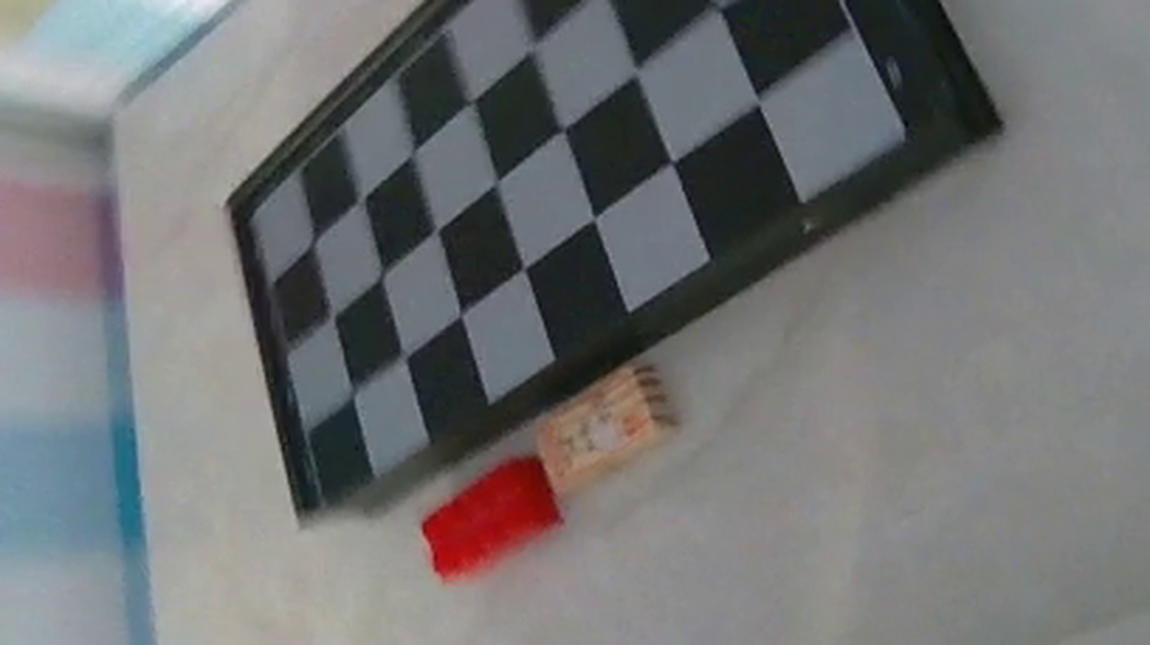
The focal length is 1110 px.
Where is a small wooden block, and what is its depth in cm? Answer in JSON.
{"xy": [613, 421], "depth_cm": 43.6}
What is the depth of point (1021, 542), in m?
0.348
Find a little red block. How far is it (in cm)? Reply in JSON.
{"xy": [508, 505], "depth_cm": 46.2}
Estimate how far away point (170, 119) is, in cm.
69.6
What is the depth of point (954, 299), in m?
0.367
